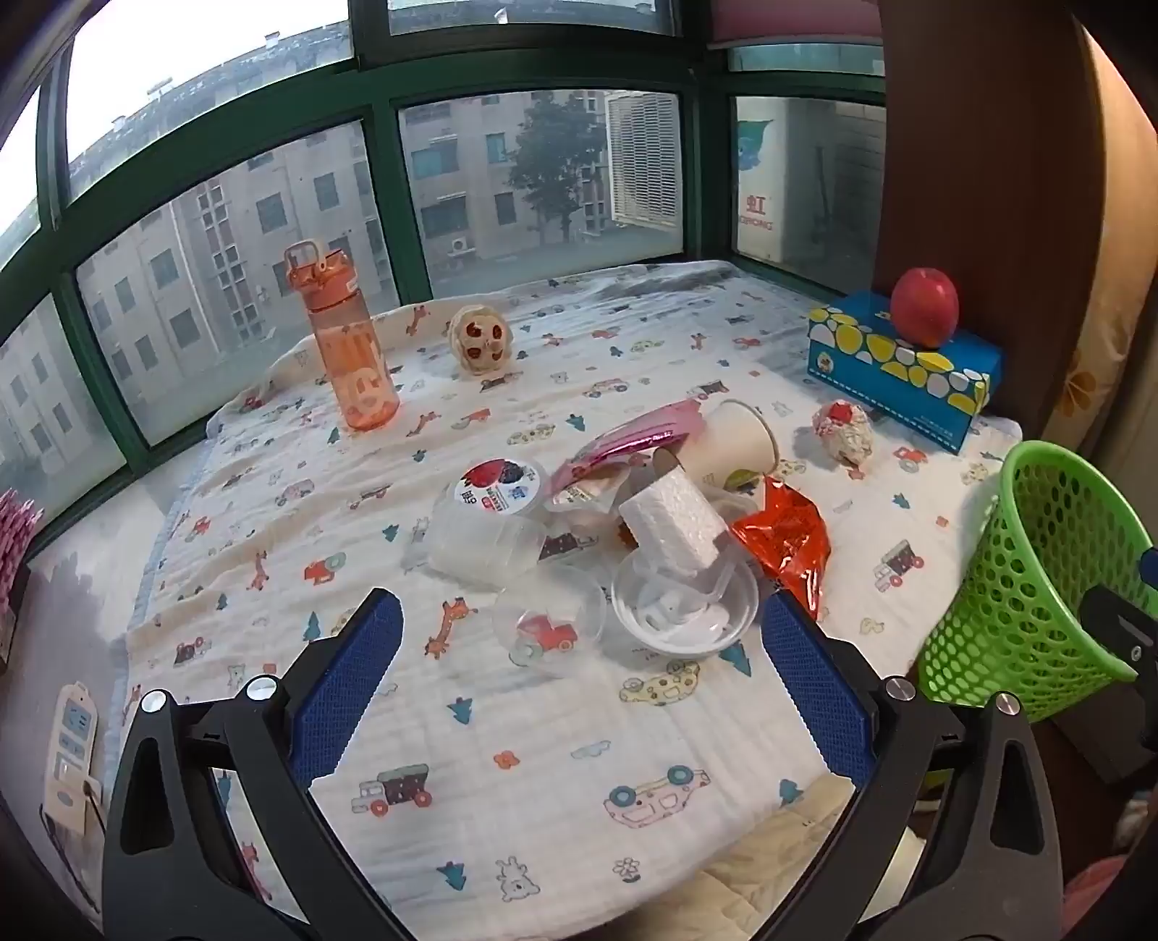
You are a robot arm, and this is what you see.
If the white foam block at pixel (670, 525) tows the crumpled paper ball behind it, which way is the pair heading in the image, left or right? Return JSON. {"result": "left"}
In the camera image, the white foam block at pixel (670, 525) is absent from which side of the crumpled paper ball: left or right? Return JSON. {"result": "right"}
